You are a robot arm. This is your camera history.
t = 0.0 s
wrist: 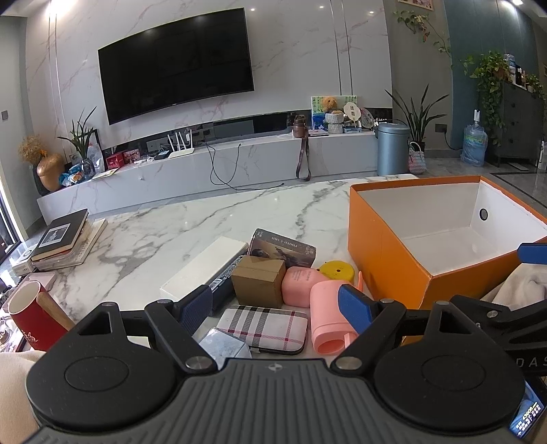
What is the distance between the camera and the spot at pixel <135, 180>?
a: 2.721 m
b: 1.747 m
b: 1.747 m

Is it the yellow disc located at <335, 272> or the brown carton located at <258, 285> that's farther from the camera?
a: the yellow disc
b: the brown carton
a: the yellow disc

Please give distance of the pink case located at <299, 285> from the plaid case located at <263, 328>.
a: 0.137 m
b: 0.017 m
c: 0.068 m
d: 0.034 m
c: 0.068 m

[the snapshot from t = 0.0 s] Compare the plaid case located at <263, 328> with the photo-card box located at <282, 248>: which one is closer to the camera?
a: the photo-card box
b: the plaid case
b: the plaid case

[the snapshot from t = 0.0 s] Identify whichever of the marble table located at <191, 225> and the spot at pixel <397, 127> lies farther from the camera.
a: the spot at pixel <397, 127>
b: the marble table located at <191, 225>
a: the spot at pixel <397, 127>

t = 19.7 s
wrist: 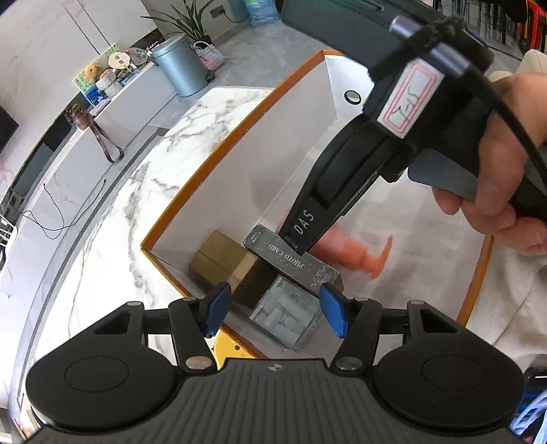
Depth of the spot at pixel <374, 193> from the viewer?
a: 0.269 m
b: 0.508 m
a: 0.269 m

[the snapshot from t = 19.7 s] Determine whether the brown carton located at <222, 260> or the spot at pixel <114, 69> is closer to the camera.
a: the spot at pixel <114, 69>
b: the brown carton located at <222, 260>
b: the brown carton located at <222, 260>

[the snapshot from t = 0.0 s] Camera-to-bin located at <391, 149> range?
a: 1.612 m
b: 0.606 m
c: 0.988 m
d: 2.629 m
a: 1.612 m

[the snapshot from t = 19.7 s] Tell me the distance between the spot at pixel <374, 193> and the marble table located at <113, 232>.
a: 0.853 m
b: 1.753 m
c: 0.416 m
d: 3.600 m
c: 0.416 m

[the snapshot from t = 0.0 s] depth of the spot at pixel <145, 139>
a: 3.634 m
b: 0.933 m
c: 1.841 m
c: 1.841 m

